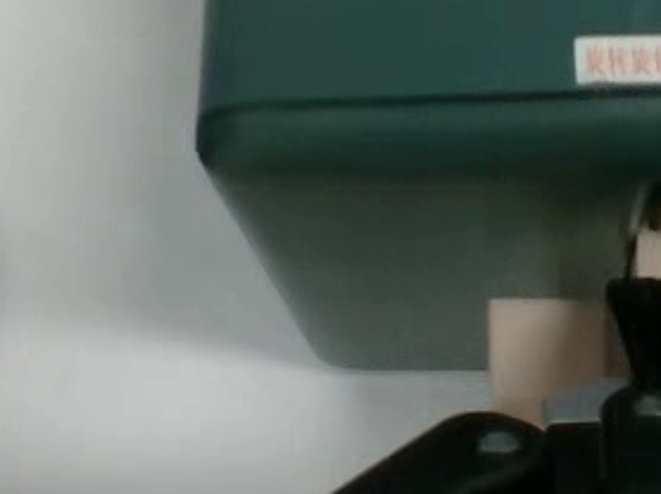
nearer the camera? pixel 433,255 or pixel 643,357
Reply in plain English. Between pixel 433,255 and pixel 643,357, the one more in the foreground is pixel 643,357.
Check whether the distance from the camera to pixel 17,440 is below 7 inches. No.
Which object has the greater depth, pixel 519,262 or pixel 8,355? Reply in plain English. For pixel 519,262 versus pixel 8,355, the deeper object is pixel 8,355.
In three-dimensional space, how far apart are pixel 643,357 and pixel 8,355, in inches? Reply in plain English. Measured point to point, pixel 643,357 and pixel 8,355 are 8.3 inches apart.
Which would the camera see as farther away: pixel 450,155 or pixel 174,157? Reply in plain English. Of pixel 450,155 and pixel 174,157, the one sitting further away is pixel 174,157.
